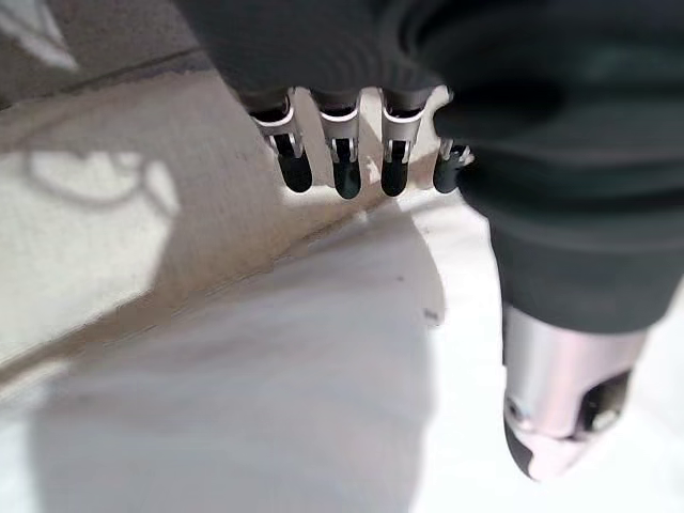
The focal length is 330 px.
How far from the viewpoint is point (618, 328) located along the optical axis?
66mm

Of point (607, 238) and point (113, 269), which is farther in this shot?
point (113, 269)

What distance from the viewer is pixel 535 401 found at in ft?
0.28

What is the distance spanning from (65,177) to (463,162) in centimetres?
29.3

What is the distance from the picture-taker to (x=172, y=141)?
274mm

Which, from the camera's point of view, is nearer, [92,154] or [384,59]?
[384,59]

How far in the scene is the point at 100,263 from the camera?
9.99 inches

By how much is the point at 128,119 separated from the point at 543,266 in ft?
1.07

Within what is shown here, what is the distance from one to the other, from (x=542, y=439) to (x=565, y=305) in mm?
46

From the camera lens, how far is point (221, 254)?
0.867ft

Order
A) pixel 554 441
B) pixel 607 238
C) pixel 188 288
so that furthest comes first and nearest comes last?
1. pixel 188 288
2. pixel 554 441
3. pixel 607 238

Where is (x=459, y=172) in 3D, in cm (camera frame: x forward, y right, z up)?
(7.6, 2.5, 2.3)

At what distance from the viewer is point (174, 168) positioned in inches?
10.69

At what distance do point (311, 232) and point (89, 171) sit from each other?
0.587 ft

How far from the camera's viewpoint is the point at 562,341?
72 mm

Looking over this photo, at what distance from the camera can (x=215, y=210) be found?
27.0cm

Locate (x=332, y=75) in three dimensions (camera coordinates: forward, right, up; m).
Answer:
(0.070, -0.003, 0.042)

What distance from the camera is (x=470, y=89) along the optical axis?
0.05 meters

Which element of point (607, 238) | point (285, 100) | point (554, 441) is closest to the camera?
point (607, 238)

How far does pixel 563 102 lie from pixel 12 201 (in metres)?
0.35

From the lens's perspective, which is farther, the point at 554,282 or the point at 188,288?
the point at 188,288

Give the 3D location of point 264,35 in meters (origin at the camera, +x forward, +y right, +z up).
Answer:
(0.064, -0.016, 0.046)
